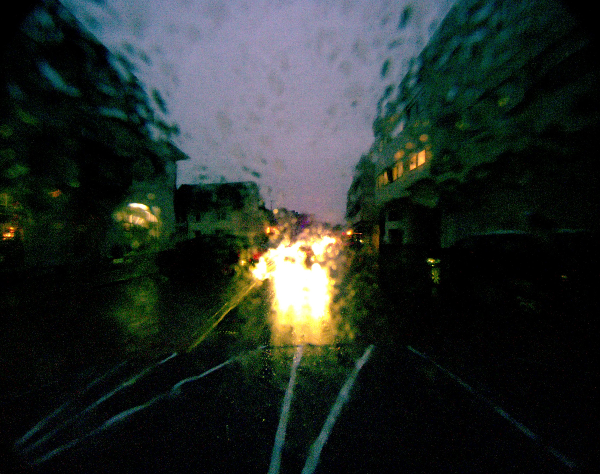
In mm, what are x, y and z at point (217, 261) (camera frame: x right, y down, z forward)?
(-3289, 881, 8297)

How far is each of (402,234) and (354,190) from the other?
61.9 ft

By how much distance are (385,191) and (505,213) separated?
29.6 ft

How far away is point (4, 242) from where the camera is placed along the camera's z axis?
21.1 ft

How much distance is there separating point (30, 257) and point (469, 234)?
53.2 feet

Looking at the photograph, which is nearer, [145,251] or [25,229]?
[25,229]

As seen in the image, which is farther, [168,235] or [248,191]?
[248,191]

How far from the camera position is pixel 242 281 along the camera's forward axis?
8.11 metres

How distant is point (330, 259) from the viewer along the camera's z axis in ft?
54.9

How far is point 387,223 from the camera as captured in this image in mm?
17912

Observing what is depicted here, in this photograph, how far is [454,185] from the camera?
1012cm

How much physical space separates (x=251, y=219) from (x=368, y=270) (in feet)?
79.6

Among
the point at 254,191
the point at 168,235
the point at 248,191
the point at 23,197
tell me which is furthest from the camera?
the point at 254,191

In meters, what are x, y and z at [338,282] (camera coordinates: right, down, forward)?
(1.40, 1.62, 8.00)

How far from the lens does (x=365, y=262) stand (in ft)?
47.5

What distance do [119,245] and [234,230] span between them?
18.7 meters

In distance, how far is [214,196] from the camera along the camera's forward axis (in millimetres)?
30698

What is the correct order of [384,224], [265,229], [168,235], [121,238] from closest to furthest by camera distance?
1. [121,238]
2. [168,235]
3. [384,224]
4. [265,229]

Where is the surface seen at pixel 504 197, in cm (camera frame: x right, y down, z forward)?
(740, -153, 766)

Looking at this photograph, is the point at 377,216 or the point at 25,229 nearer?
the point at 25,229

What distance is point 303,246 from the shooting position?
50.5ft

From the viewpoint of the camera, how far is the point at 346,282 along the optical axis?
789 cm

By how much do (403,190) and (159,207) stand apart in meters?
15.2
